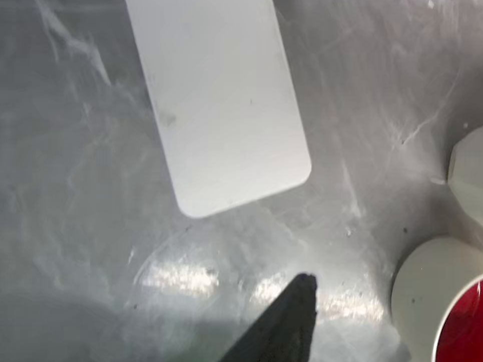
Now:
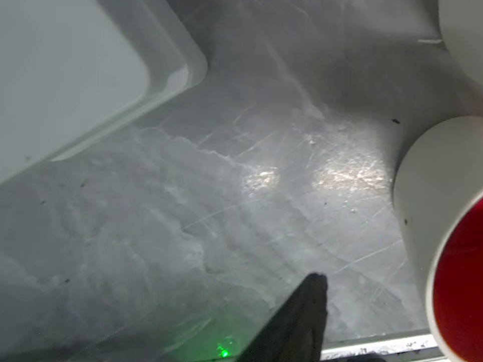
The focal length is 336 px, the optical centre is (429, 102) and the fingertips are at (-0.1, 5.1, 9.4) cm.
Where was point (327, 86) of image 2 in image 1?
[369, 195]
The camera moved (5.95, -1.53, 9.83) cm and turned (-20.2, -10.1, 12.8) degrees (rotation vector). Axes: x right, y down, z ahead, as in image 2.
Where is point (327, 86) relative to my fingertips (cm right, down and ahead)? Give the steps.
Same point in image 1: (369, 195)
Lens distortion: small
With the camera's turn undone = (369, 195) rotated by (20.2, 10.1, -12.8) degrees = (438, 78)
Parallax in x = 438 - 327 = 111 px
Pixels from centre = 438 - 429 = 9 px
Depth = (focal length * move right - pixels from centre * move ahead) / parallax = (336 * 5.95 - 9 * 9.83) / 111 = (1999.2 - 88.47) / 111 = 1910.73 / 111 = 17.2 cm
Right of the camera = (x - centre x) * depth / focal length = (327 - 429) * 17.2 / 336 = -5.2 cm
Down from the camera = (y - centre y) * depth / focal length = (86 - 102) * 17.2 / 336 = -0.8 cm
Offset = (right, down, depth) - fingertips = (-5.2, -0.8, 17.2) - (-0.1, 5.1, 9.4) = (-5.1, -5.9, 7.8) cm
Between the fingers? no
